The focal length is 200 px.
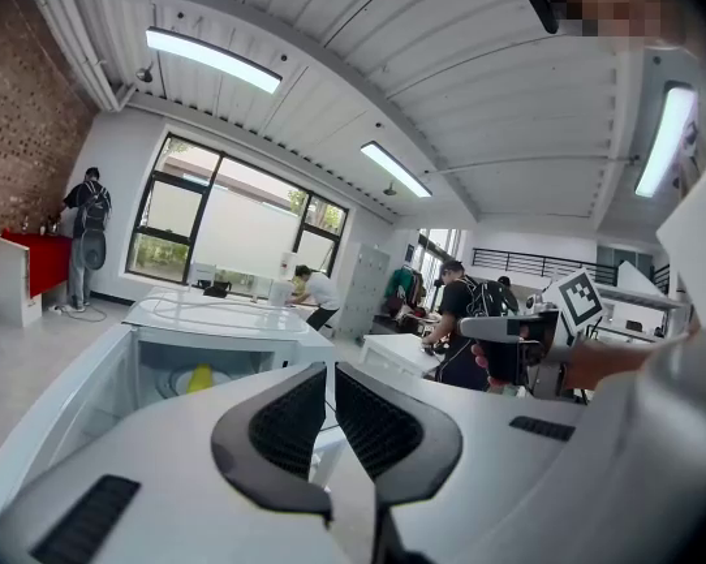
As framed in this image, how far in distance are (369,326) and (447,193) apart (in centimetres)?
291.1

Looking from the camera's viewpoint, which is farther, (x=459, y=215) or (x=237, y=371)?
(x=459, y=215)

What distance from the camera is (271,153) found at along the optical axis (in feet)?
8.156

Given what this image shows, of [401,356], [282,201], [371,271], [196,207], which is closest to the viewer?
[401,356]

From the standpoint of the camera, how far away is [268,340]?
40.1 cm

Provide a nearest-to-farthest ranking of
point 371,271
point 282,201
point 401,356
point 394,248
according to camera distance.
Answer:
point 401,356, point 282,201, point 371,271, point 394,248

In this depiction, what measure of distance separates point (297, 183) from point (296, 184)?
55 mm

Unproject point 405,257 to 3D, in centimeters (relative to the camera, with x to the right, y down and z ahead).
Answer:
(136.8, -62.7, 502.3)

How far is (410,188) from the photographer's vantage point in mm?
2356

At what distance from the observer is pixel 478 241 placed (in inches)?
285.90

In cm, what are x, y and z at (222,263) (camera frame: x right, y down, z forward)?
(-206.0, -26.5, 270.4)

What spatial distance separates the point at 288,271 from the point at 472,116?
2921 millimetres

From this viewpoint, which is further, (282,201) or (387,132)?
(282,201)

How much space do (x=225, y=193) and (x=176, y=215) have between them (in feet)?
2.734

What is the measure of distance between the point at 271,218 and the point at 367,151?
6.696 ft

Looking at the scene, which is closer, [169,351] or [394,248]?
[169,351]

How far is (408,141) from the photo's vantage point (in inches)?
67.51

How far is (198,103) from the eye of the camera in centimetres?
151.0

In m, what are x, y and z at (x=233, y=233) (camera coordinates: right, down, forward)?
(-1.889, -0.754, 2.732)

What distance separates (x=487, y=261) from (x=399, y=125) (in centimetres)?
732.3

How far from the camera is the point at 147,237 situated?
1.912 m

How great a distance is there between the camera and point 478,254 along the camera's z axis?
23.893 ft

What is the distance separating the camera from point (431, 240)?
585.7cm
